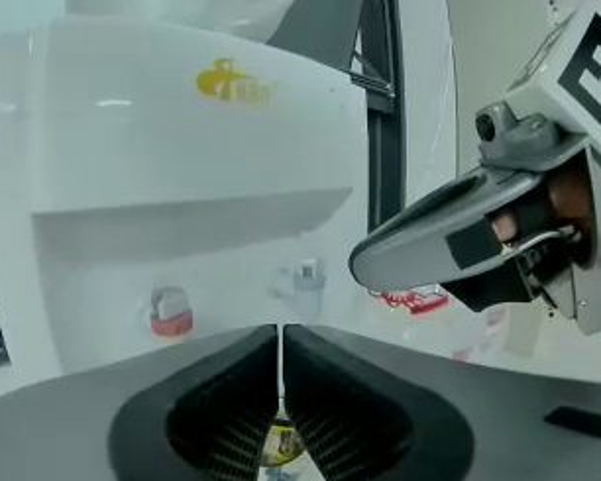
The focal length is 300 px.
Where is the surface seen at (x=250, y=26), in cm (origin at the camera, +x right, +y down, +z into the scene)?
(-4.7, -20.7, 23.8)

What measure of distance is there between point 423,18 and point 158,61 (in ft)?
5.25

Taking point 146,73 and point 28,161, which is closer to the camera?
point 28,161

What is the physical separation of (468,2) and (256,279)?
5.165 ft

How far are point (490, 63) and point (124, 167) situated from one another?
1474mm

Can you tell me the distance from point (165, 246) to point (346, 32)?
1.50 metres

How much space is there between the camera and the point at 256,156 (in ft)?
0.66

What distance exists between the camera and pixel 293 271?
293 mm

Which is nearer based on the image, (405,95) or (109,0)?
(109,0)

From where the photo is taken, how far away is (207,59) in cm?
16.2

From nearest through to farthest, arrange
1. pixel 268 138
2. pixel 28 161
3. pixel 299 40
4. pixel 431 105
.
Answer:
pixel 28 161, pixel 268 138, pixel 299 40, pixel 431 105

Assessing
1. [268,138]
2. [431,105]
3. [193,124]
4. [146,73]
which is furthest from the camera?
[431,105]

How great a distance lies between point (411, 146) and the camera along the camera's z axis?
4.598ft

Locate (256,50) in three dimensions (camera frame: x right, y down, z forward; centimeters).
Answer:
(-3.1, -13.6, 18.3)

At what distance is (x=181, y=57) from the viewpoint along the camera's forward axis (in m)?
0.15

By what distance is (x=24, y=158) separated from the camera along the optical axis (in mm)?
112

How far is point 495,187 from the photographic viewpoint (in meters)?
0.13

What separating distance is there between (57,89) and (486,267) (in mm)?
234

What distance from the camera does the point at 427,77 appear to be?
1.25 metres

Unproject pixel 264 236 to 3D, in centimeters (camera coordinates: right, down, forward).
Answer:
(-3.2, -0.3, 26.3)

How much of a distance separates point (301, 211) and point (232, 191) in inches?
3.48

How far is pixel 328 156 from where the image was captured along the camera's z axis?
0.818 feet

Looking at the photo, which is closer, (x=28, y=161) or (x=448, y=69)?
(x=28, y=161)
